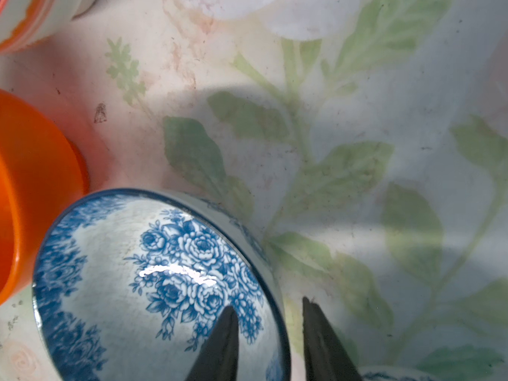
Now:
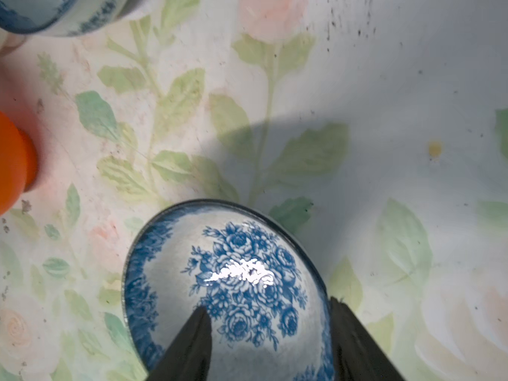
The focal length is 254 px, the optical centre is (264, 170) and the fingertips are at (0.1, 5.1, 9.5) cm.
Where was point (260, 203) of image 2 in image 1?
[423, 337]
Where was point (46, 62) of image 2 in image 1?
[121, 55]
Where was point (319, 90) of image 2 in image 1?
out of view
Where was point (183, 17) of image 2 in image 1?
[380, 61]
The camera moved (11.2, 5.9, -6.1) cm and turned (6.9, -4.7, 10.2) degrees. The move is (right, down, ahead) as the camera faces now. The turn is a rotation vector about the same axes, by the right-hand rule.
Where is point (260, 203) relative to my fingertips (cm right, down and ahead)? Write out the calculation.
In image 1: (423, 337)
Lens distortion: small
With the camera's turn undone = (423, 337) rotated by (-6.9, 4.7, -10.2) degrees = (505, 359)
Shift in x = 505 − 260 = 245 px
Pixels from centre = 505 − 264 = 241 px
Depth = (focal length × move right − pixels from centre × move ahead) / shift = (254 × 11.2 − 241 × (-6.1)) / 245 = (2844.8 − (-1470.1)) / 245 = 4314.9 / 245 = 17.6 cm
Right of the camera ≈ -0.3 cm
Down from the camera ≈ 2.1 cm
Offset = (right, down, depth) − fingertips = (-0.3, 2.1, 17.6) − (0.1, 5.1, 9.5) = (-0.4, -3.0, 8.1) cm
Would closing now pinch that exact spot? no
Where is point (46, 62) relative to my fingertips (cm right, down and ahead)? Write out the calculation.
In image 1: (121, 55)
Lens distortion: small
With the camera's turn undone = (121, 55) rotated by (-6.9, 4.7, -10.2) degrees = (138, 117)
Shift in x = 138 − 46 = 92 px
Pixels from centre = 138 − 264 = -126 px
Depth = (focal length × move right − pixels from centre × move ahead) / shift = (254 × 11.2 − (-126) × (-6.1)) / 92 = (2844.8 − 768.6) / 92 = 2076.2 / 92 = 22.6 cm
Right of the camera ≈ -19.5 cm
Down from the camera ≈ -9.0 cm
Offset = (right, down, depth) − fingertips = (-19.5, -9.0, 22.6) − (0.1, 5.1, 9.5) = (-19.6, -14.1, 13.1) cm
Would closing now pinch that exact spot? no
